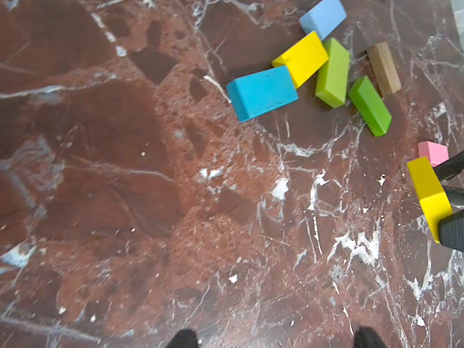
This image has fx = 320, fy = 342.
closer: the teal rectangular block at (260, 91) or the pink block at (432, 147): the teal rectangular block
measured distance the pink block at (432, 147) to the teal rectangular block at (260, 91): 29.8 centimeters
required jaw opening for the teal rectangular block at (260, 91): 3.0 centimeters
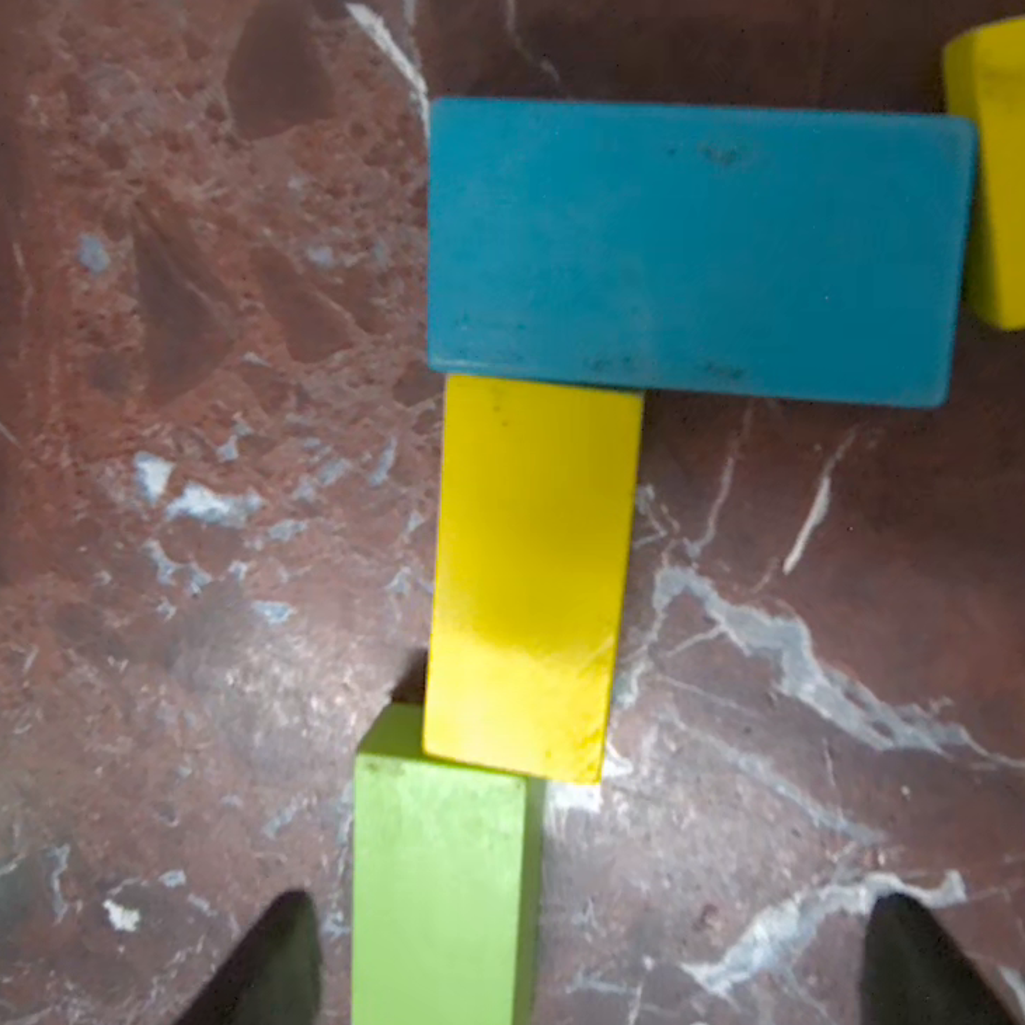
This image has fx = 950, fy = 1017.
closer: the lime-green wooden block at (445, 881) or the blue block at (707, 250): the blue block
measured distance the blue block at (707, 250) to the lime-green wooden block at (445, 881): 8.9 centimeters
